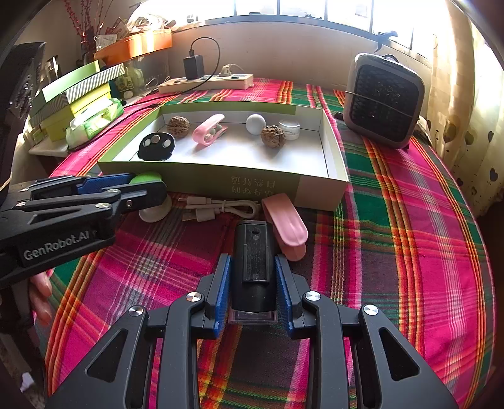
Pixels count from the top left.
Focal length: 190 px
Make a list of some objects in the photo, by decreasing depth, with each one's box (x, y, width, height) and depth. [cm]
black power adapter: [183, 48, 21, 32]; 37.5 cm
white power strip: [159, 74, 95, 20]; 37.1 cm
walnut: [167, 116, 23, 23]; 22.1 cm
white ball: [246, 114, 20, 21]; 22.0 cm
pink plastic clip: [192, 114, 35, 32]; 20.7 cm
black oval object: [138, 132, 37, 29]; 19.6 cm
walnut: [261, 126, 24, 22]; 19.6 cm
gray portable heater: [343, 53, 82, 95]; 18.4 cm
white USB cable: [179, 196, 82, 26]; 15.0 cm
pink plastic clip: [262, 193, 46, 68]; 11.8 cm

